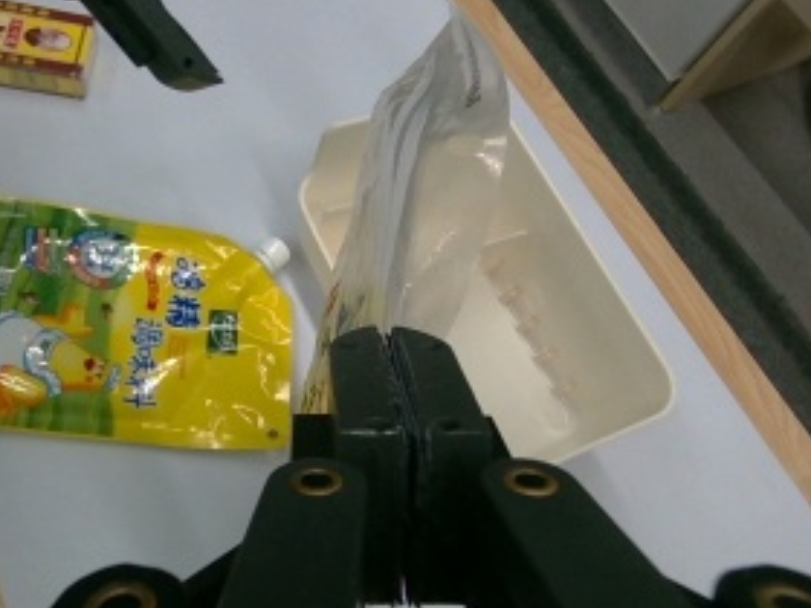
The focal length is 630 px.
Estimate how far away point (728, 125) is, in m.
1.51
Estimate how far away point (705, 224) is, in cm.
137.2
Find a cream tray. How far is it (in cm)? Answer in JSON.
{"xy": [569, 372], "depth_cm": 42.2}
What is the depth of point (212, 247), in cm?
41.6
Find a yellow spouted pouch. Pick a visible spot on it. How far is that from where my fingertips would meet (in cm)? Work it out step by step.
Where the fingertips would meet: pixel (377, 386), depth ≈ 11.2 cm
Yellow spouted pouch: pixel (111, 340), depth ≈ 37.8 cm
Ahead = object depth - fingertip depth = 37.8 - 11.2 = 26.6 cm
Right of the fingertips ≈ -13.9 cm
Down from the fingertips ≈ -0.8 cm
Distance = sqrt(ahead^2 + right^2 + down^2) = sqrt(26.6^2 + (-13.9)^2 + (-0.8)^2) = 30.0 cm
